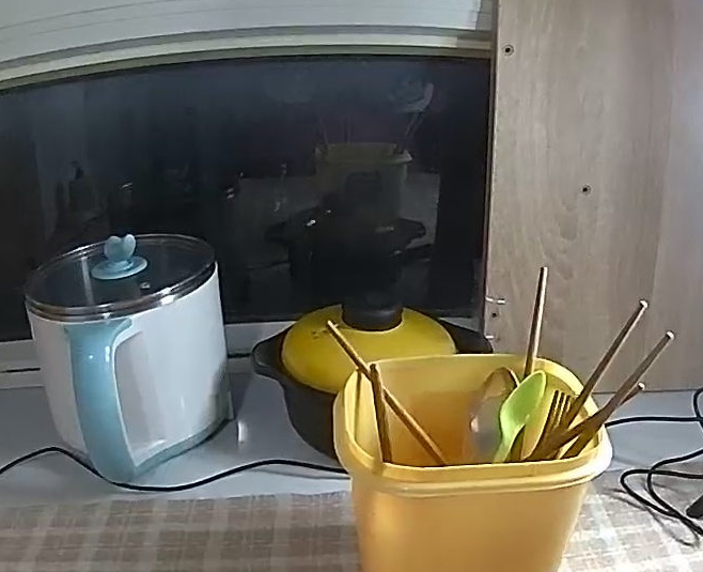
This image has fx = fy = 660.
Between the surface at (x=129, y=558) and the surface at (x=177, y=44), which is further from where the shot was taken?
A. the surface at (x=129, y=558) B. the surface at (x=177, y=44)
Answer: B. the surface at (x=177, y=44)
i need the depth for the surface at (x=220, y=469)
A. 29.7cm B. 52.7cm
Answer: B. 52.7cm
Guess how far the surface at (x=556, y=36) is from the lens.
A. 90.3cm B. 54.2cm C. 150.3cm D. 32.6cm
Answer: B. 54.2cm
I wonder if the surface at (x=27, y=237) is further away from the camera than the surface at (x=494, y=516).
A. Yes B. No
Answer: A. Yes
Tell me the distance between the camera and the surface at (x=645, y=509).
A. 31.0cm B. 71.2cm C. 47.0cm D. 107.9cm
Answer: C. 47.0cm
